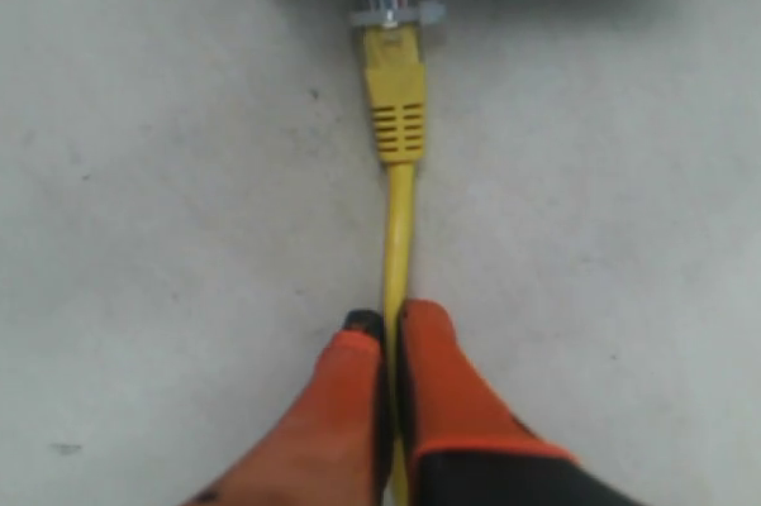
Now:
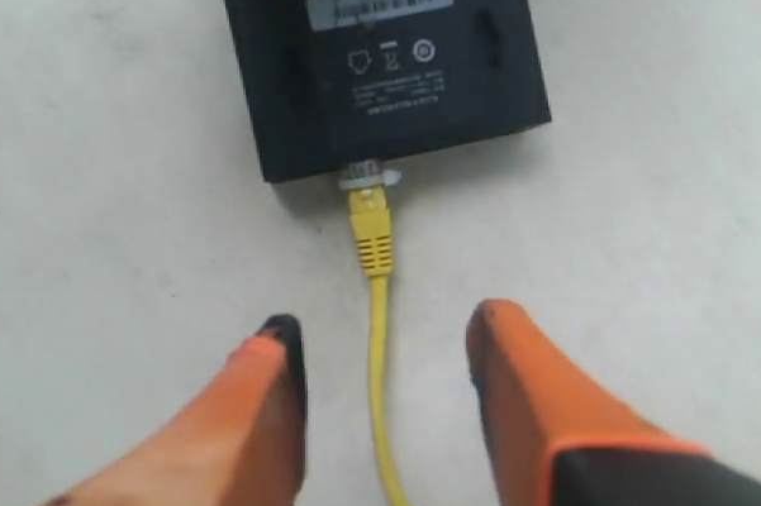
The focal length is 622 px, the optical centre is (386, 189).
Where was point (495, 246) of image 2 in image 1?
[570, 130]
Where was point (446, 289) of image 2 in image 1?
[493, 187]
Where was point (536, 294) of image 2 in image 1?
[618, 201]
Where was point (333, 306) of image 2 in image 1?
[331, 202]
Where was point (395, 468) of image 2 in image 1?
hidden
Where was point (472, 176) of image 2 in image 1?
[550, 23]
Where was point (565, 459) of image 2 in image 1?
on the gripper
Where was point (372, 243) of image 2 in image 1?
[397, 113]
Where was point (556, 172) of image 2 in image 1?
[673, 25]
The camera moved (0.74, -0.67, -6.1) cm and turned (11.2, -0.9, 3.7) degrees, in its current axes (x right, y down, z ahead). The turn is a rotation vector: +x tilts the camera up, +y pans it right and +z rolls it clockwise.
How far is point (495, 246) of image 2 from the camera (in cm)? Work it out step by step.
Same point in image 1: (570, 130)
Lens distortion: small
With the camera's turn undone = (570, 130) rotated by (-11.2, 0.9, -3.7) degrees = (580, 240)
Shift in x = 580 - 495 = 85 px
Pixels from centre = 580 - 386 = 194 px
Depth = (focal length * move right - pixels from centre * move ahead) / shift = (622 * 0.74 - 194 * (-6.1)) / 85 = (460.28 - (-1183.4)) / 85 = 1643.68 / 85 = 19.3 cm
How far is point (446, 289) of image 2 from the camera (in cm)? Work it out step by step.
Same point in image 1: (493, 187)
Lens distortion: small
With the camera's turn undone = (493, 187) rotated by (-11.2, 0.9, -3.7) degrees = (509, 303)
Shift in x = 509 - 446 = 63 px
Pixels from centre = 509 - 386 = 123 px
Depth = (focal length * move right - pixels from centre * move ahead) / shift = (622 * 0.74 - 123 * (-6.1)) / 63 = (460.28 - (-750.3)) / 63 = 1210.58 / 63 = 19.2 cm
